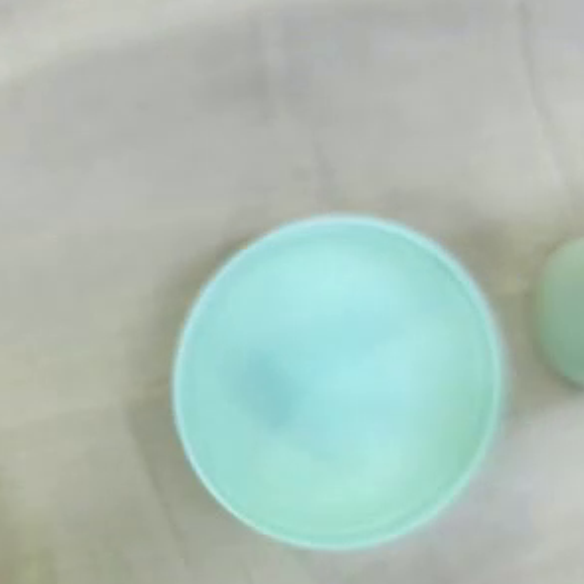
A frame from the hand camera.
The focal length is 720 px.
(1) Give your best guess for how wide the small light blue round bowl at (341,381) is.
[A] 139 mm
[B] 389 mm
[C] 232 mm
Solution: [A] 139 mm
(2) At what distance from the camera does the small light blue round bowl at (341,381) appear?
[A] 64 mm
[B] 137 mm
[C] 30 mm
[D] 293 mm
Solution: [D] 293 mm
